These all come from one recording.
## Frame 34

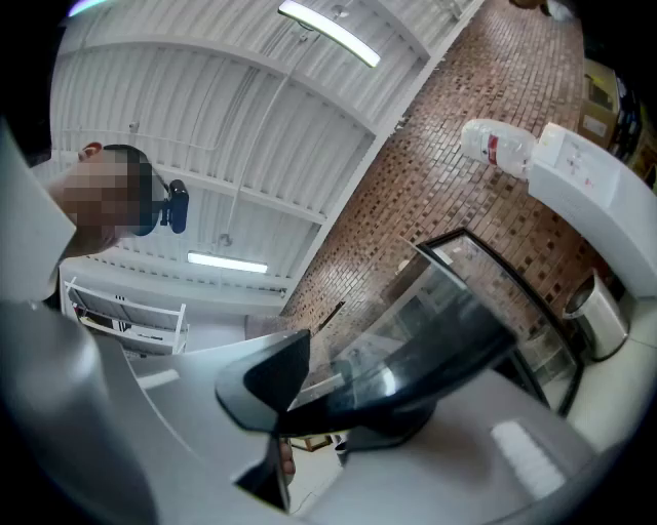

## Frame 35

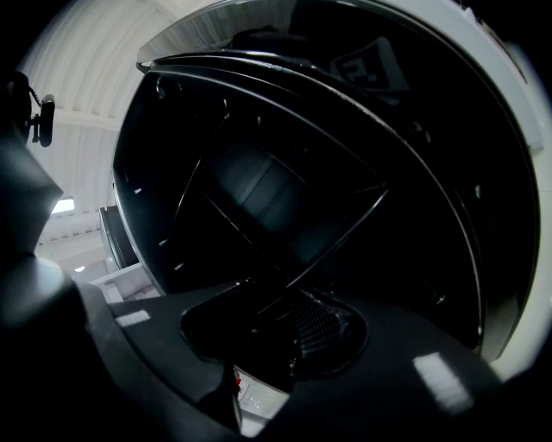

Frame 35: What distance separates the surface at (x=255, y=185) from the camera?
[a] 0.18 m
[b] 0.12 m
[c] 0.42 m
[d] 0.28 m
c
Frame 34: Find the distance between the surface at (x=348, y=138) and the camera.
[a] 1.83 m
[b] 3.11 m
a
